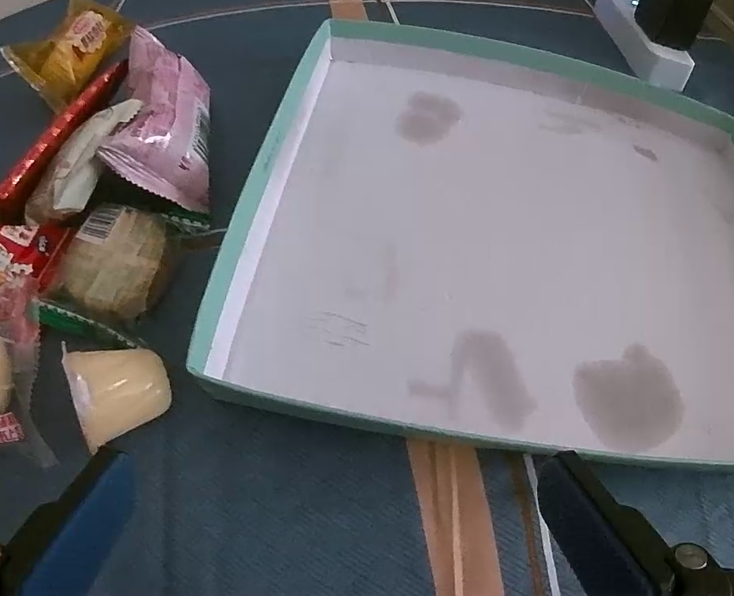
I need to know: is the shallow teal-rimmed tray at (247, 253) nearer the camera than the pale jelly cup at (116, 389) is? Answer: nope
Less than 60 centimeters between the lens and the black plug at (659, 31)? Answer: yep
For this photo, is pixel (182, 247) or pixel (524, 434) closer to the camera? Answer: pixel (524, 434)
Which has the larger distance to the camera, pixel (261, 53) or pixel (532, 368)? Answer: pixel (261, 53)
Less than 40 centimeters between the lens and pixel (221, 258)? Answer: yep
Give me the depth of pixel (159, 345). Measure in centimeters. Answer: 19.5
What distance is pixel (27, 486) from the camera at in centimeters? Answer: 16.0
